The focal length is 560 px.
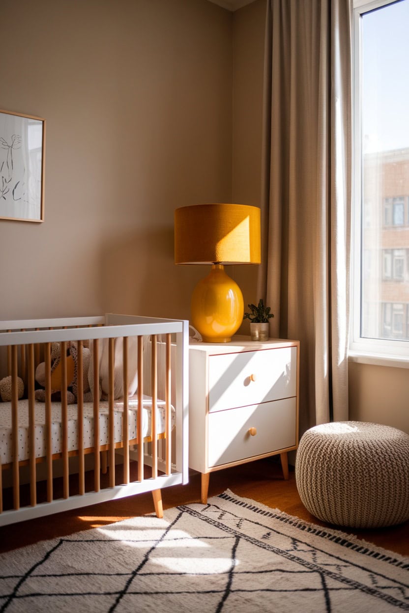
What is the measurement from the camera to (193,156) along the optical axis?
3088 mm

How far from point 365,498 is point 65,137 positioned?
1986 mm

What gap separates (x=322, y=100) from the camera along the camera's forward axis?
8.53 ft

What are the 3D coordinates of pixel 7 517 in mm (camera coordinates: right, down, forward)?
(-626, 671, 1771)

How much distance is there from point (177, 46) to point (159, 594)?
8.57ft

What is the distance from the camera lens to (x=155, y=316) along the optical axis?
117 inches

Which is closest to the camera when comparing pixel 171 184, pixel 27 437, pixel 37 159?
pixel 27 437

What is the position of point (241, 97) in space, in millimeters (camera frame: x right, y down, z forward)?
(215, -1206, 3221)

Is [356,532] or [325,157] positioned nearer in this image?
[356,532]

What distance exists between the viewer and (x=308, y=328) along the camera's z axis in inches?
110

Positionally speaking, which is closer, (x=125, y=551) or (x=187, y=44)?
(x=125, y=551)

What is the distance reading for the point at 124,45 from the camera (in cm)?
276

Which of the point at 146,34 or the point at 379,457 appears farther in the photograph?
the point at 146,34

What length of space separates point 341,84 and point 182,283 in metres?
1.27

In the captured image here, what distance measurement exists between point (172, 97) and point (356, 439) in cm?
199

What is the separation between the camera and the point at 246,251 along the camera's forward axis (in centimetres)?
258

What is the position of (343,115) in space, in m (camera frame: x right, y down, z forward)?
(0.65, -0.89, 2.60)

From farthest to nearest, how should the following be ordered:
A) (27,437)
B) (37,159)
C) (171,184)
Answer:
(171,184) → (37,159) → (27,437)

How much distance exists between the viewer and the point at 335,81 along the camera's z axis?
2.57 m

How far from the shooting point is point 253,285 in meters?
3.17

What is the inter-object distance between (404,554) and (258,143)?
7.15 ft

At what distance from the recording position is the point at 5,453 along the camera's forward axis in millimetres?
1789

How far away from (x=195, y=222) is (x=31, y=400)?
1.13 m
